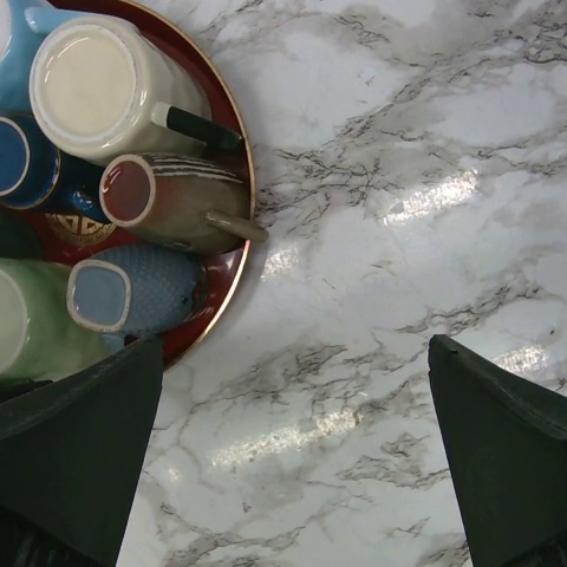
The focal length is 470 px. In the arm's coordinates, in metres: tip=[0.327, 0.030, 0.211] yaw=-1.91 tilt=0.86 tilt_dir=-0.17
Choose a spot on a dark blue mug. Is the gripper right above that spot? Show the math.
Dark blue mug: at (11, 162)
Going straight down, the gripper lands at: (353, 304)
Gap right in the image ≈ -0.205 m
Gap up in the image ≈ 0.095 m
Image right, in the arm's axes = (cos(yaw), sin(yaw)) = (cos(-1.91), sin(-1.91)) = (-0.333, -0.943)
Image up, in the arm's axes = (-sin(yaw), cos(yaw)) = (0.943, -0.333)
Move = gap right × image right + gap up × image up = -0.205 × (-0.333, -0.943) + 0.095 × (0.943, -0.333) = (0.158, 0.162) m
Target = tip + move = (0.327, 0.030) + (0.158, 0.162) = (0.485, 0.192) m
Distance to move = √(0.158² + 0.162²) = 0.226 m
Lined up (within 0.02 m)? 0.226 ≥ 0.02, so no
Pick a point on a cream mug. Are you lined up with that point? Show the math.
Cream mug: at (111, 97)
Going straight down, the gripper lands at: (353, 304)
Gap right in the image ≈ -0.131 m
Gap up in the image ≈ 0.128 m
Image right, in the arm's axes = (cos(yaw), sin(yaw)) = (cos(-1.91), sin(-1.91)) = (-0.333, -0.943)
Image up, in the arm's axes = (-sin(yaw), cos(yaw)) = (0.943, -0.333)
Move = gap right × image right + gap up × image up = -0.131 × (-0.333, -0.943) + 0.128 × (0.943, -0.333) = (0.164, 0.081) m
Target = tip + move = (0.327, 0.030) + (0.164, 0.081) = (0.491, 0.111) m
Distance to move = √(0.164² + 0.081²) = 0.183 m
Lined up (within 0.02 m)? 0.183 ≥ 0.02, so no
